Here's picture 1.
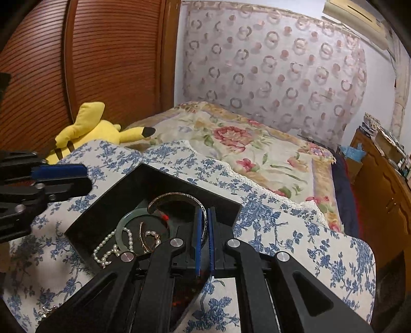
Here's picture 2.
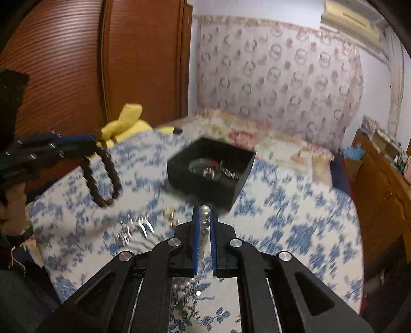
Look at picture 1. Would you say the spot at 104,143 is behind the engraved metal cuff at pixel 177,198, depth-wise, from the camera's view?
Yes
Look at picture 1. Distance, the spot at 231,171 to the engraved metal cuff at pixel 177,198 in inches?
~22.1 in
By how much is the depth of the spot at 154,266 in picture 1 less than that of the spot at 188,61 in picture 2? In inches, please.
67.1 in
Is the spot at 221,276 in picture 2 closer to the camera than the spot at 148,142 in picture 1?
Yes
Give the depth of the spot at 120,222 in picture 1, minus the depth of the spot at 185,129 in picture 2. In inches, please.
-36.5 in
